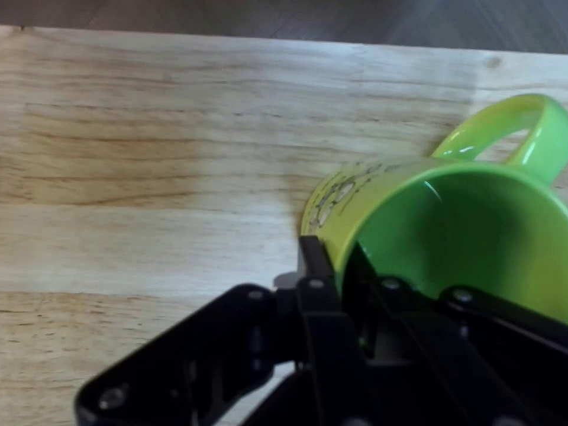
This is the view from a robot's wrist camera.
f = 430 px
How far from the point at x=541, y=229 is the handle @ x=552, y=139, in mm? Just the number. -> 39
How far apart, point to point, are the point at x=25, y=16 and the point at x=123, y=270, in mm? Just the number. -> 834
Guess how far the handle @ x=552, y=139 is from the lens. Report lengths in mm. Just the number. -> 173
